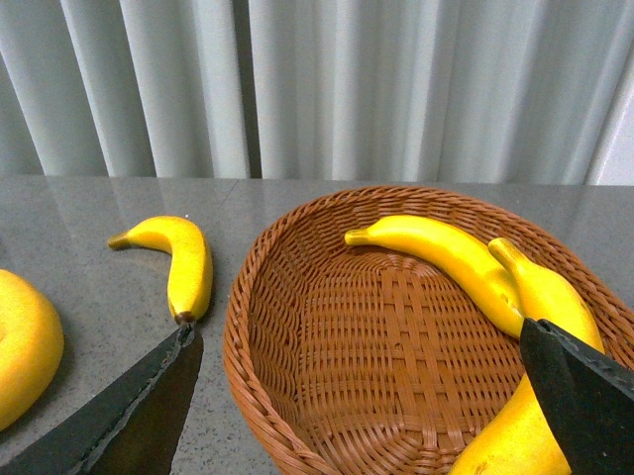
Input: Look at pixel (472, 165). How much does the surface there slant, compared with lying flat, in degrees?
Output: 88 degrees.
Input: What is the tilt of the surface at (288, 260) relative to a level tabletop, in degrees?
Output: 66 degrees.
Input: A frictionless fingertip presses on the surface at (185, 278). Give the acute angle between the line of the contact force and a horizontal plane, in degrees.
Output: 82 degrees.
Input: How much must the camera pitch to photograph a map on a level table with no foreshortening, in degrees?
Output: 61 degrees.
